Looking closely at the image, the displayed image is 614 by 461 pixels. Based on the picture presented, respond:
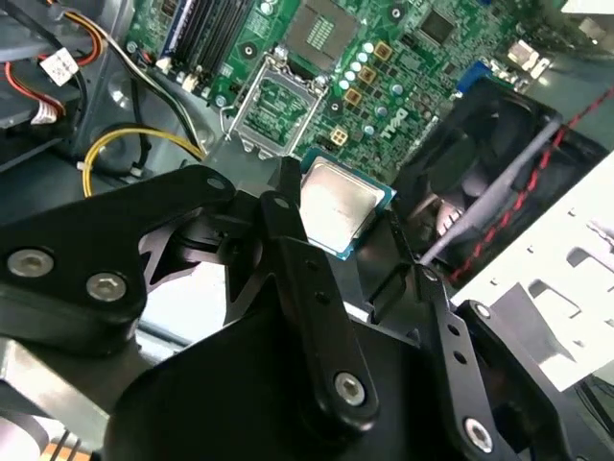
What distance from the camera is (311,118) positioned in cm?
29.7

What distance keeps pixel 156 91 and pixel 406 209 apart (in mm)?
206

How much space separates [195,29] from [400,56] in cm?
14.7

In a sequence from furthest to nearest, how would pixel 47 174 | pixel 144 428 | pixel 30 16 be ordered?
pixel 47 174 > pixel 30 16 > pixel 144 428

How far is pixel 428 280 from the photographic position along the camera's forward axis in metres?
0.116

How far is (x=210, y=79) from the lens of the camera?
28.0 cm

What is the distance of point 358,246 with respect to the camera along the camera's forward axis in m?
0.156

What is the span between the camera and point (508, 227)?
0.170 m

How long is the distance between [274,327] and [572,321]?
1.476 ft

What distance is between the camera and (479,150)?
19.7 cm

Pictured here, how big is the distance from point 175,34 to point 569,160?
0.239m

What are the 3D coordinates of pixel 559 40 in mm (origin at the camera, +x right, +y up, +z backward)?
(154, 114, -227)

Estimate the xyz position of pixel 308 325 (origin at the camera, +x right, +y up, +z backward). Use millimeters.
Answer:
(0, -18, -71)

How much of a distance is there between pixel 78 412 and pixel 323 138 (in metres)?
0.267

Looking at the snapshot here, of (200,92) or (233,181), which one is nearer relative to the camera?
(233,181)

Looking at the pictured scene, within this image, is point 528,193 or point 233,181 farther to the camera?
point 233,181

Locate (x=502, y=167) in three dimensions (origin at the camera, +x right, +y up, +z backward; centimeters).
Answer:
(9.2, 2.9, -17.7)

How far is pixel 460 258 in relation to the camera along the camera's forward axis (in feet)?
0.611

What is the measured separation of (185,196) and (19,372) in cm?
5.1

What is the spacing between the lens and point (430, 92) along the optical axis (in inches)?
11.18

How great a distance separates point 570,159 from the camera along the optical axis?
16.1 centimetres

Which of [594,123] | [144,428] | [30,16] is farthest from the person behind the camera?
[30,16]

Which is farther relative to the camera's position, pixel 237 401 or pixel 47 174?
pixel 47 174
